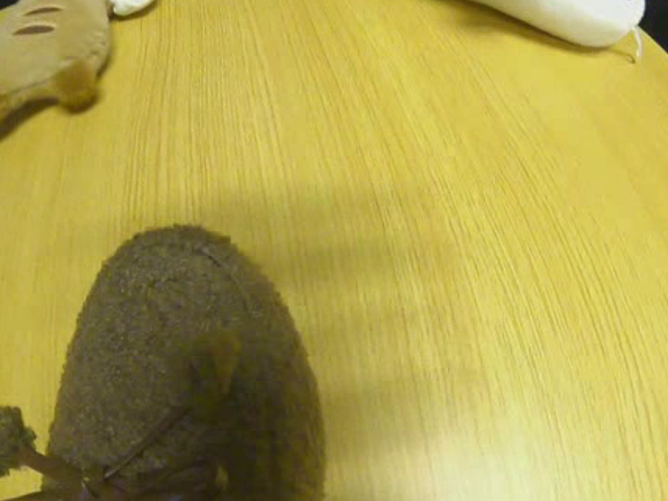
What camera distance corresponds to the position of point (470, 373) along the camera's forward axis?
8.75 inches

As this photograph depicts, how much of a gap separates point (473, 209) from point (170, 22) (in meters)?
0.313

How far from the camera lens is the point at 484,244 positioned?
0.847 feet

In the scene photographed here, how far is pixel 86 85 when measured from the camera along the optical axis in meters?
0.318

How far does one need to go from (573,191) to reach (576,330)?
0.321 ft

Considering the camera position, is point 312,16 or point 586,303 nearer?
point 586,303

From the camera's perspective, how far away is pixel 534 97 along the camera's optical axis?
31.9 centimetres

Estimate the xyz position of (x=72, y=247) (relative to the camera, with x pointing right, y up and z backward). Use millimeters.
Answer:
(-148, 7, -266)

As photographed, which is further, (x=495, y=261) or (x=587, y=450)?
(x=495, y=261)

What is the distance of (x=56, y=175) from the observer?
297 mm

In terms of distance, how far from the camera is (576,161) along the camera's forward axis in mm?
289

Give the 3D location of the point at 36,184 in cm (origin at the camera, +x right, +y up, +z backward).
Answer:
(-19.1, 5.7, -29.5)

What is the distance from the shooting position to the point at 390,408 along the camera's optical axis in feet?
0.705

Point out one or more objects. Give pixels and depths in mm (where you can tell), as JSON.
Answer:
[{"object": "round wooden table", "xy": [531, 272], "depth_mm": 249}, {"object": "fuzzy brown shoe", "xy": [180, 412]}]

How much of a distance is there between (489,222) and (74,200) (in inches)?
9.46

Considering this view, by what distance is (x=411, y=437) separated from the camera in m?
0.207

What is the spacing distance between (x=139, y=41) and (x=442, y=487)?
0.420 meters
